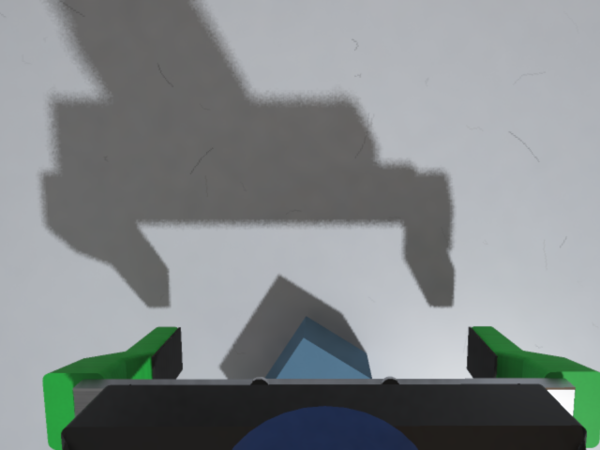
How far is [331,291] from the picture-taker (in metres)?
0.182

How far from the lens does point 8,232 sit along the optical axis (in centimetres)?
18.6

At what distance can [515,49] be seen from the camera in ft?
0.536

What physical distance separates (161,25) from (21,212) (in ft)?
0.306

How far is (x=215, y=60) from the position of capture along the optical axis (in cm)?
17.1

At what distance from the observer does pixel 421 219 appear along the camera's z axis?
175 mm

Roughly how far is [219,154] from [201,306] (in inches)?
2.49

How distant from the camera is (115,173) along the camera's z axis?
179 millimetres

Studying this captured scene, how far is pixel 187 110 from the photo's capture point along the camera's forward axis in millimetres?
174

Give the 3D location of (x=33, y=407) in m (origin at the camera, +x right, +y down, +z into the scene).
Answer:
(-0.114, 0.078, 0.197)

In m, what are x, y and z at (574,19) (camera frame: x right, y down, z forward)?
(0.104, -0.078, 0.161)

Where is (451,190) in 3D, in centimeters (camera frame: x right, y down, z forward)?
(6.1, -1.4, 17.3)

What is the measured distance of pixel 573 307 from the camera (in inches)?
6.96

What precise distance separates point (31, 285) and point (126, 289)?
0.127 ft

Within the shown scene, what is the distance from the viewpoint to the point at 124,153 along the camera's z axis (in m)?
0.178
